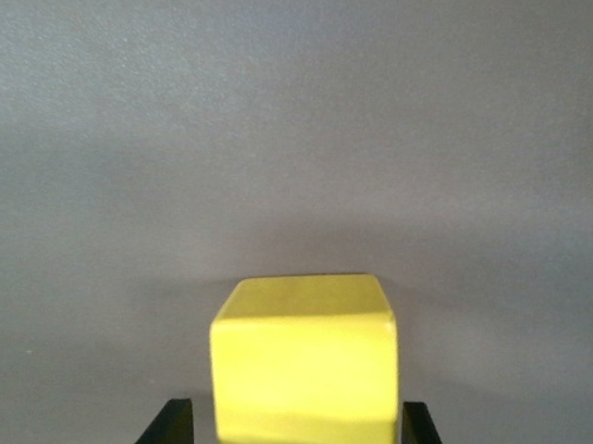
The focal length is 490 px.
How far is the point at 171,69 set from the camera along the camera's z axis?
167 mm

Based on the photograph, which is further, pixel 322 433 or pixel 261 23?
pixel 261 23

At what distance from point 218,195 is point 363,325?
0.073 m

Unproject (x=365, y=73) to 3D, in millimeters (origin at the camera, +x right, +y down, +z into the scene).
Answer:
(23, -50, 165)

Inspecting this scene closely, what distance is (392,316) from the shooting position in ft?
0.422

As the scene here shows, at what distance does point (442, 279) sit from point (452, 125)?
54 millimetres

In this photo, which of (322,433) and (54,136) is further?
(54,136)

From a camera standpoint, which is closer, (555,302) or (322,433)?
(322,433)

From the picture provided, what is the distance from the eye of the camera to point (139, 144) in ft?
0.561

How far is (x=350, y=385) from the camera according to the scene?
0.126 m

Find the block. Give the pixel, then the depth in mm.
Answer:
(305, 377), 126 mm

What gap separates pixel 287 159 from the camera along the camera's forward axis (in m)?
0.169

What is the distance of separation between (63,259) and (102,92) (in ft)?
0.196

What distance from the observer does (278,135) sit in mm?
168

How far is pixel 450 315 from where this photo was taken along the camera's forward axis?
0.567 ft

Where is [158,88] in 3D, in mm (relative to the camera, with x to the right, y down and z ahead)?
(-46, -44, 168)

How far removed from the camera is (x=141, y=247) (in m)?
0.175

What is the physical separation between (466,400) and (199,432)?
0.102 meters
